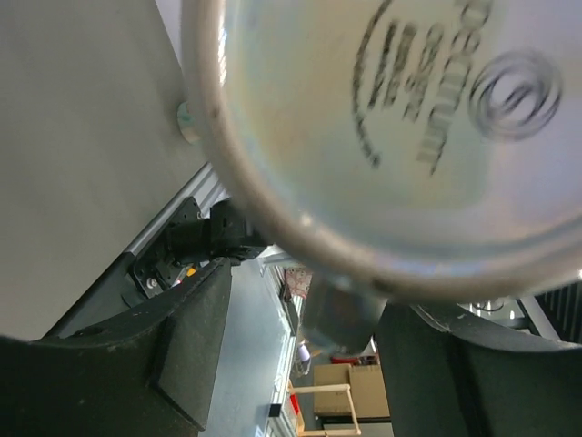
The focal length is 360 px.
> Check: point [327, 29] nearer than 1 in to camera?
no
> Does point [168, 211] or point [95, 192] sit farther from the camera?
point [168, 211]
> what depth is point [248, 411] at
approx. 26.8 in
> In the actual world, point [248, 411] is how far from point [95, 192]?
approx. 19.9 in
